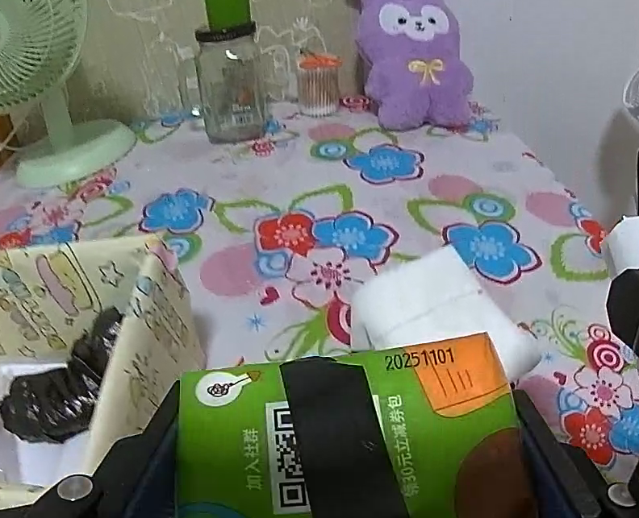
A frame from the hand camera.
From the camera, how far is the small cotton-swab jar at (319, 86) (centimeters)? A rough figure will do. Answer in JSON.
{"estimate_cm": 62}
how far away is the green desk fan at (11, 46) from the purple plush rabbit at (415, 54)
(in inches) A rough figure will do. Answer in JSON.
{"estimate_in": 18}
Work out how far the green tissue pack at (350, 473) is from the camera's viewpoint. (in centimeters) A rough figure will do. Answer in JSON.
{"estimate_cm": 9}
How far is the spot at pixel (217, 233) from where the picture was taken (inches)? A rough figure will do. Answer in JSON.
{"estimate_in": 17}
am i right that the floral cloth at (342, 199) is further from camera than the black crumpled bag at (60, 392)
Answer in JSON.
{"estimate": true}
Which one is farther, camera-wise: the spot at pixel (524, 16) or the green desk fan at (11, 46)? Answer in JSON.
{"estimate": "spot at pixel (524, 16)"}
